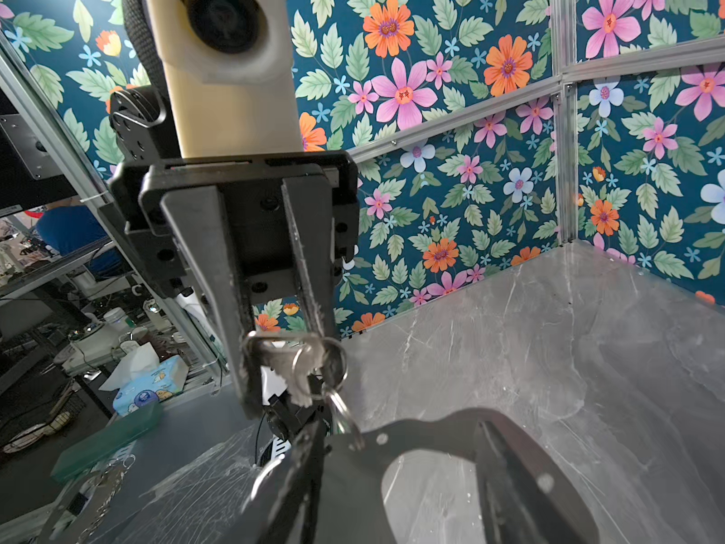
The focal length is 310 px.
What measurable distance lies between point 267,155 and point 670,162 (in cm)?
73.1

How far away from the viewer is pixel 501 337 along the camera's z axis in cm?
60.8

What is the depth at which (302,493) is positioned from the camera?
0.079m

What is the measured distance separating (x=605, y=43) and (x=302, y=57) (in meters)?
0.609

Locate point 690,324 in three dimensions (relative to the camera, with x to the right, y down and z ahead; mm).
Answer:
(572, 87, 471)

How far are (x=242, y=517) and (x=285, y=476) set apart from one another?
1.2 centimetres

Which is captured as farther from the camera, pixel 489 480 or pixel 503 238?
pixel 503 238

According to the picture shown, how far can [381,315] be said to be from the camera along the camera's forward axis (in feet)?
2.877

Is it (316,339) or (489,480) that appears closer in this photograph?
(489,480)

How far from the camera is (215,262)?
11.1cm

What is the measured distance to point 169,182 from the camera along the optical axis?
0.124 m

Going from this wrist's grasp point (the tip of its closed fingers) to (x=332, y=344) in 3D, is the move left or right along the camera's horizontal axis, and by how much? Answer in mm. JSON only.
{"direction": "left", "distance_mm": 19}

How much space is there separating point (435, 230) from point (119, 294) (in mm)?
869

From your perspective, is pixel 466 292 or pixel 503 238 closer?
pixel 466 292

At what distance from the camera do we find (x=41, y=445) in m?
2.331

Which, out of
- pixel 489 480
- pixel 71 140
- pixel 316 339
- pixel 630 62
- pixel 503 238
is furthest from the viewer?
pixel 503 238

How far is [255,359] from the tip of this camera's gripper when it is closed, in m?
0.049

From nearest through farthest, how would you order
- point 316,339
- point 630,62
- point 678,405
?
point 316,339, point 678,405, point 630,62

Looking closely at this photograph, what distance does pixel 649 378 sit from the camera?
43.3 centimetres

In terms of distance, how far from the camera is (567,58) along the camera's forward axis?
632 mm

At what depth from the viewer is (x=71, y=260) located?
2.617ft

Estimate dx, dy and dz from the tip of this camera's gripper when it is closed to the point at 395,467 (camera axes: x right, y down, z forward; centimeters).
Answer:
(4.5, 23.8, 38.7)

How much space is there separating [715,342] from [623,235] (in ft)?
0.975

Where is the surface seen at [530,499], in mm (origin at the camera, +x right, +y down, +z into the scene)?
(34, 43, 59)

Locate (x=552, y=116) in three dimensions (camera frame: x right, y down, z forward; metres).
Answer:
(0.480, -0.368, 0.709)

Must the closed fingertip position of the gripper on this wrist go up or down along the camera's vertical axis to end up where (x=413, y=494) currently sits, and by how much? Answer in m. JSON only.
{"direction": "down", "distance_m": 0.252}

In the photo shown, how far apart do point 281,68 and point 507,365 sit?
1.914ft
